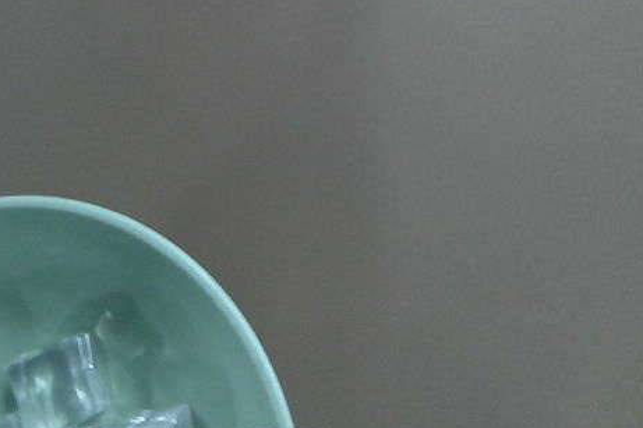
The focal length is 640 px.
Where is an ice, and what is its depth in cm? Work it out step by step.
Position in the image: (55, 379)
Opposite edges: (16, 402), (99, 376)
Size in the image = sqrt((99 - 16)**2 + (402 - 376)**2) = 87 px
Physical size ~ 2.6 cm
Depth = focal length * physical size / size in the image = 640 * 2.6 / 87 = 19.1 cm
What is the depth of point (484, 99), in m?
0.234
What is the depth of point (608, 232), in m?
0.222
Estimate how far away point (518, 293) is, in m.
0.221
